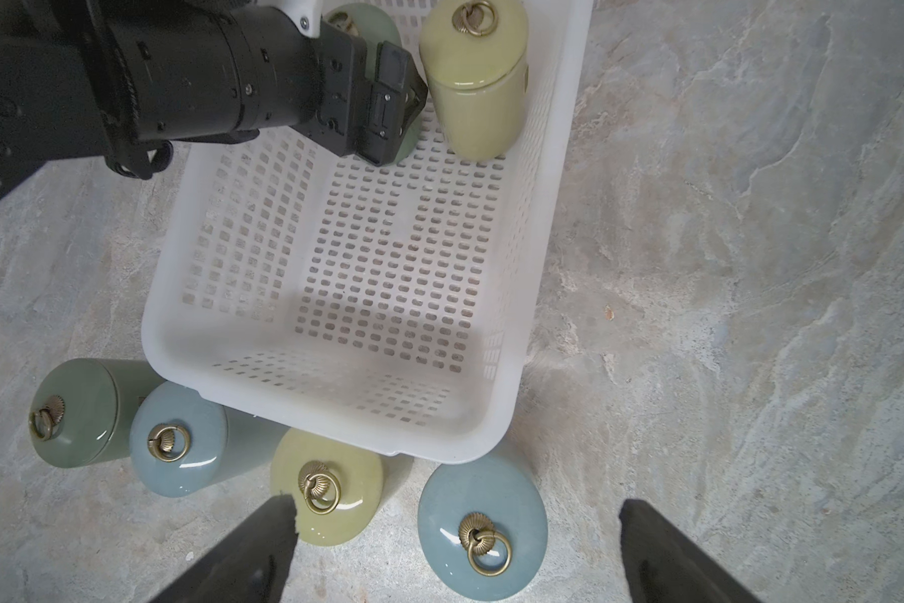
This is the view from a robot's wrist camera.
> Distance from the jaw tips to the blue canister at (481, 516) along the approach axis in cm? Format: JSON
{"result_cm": 6.7}
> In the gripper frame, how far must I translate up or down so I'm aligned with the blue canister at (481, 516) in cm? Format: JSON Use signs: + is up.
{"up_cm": -9.9}
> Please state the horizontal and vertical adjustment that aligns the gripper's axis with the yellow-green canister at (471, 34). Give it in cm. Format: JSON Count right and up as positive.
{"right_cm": 0.9, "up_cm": 14.7}
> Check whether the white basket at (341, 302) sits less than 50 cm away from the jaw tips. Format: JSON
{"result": true}
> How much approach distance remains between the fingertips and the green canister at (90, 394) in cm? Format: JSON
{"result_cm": 14.5}
